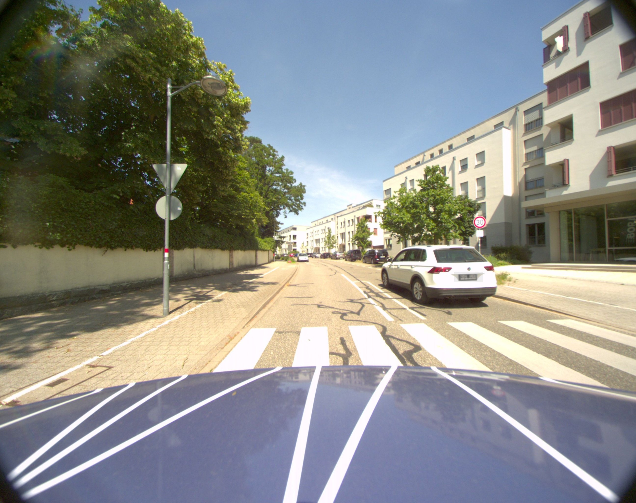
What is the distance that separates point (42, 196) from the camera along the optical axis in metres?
5.53

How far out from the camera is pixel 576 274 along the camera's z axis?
1112 centimetres

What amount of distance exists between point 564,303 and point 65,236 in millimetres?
13546

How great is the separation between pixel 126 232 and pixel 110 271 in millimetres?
1377

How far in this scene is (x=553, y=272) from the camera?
12.5 metres

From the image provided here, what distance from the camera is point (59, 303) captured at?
595 cm

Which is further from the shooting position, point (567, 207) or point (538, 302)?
point (567, 207)

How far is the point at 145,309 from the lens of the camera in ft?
20.5

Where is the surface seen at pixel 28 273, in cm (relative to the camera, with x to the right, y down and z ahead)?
(-707, 49, 543)

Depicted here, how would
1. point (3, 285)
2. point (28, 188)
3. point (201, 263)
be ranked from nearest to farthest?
point (3, 285) → point (28, 188) → point (201, 263)

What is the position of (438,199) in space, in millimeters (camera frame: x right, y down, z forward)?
(7019, -3192, 13124)

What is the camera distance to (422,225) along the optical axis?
13.5 meters

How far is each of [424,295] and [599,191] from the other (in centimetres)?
1490

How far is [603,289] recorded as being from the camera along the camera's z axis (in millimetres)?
7810

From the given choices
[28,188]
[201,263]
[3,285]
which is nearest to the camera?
[3,285]

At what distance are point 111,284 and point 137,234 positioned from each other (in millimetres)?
1819

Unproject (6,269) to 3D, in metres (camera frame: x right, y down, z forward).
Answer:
(-7.13, 0.35, 5.10)

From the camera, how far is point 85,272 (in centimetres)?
662

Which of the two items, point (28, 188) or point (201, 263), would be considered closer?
point (28, 188)

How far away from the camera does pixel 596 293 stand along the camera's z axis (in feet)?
23.8

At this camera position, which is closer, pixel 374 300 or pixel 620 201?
pixel 374 300

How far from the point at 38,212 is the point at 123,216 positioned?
2082 millimetres

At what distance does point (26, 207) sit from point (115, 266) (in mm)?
2710
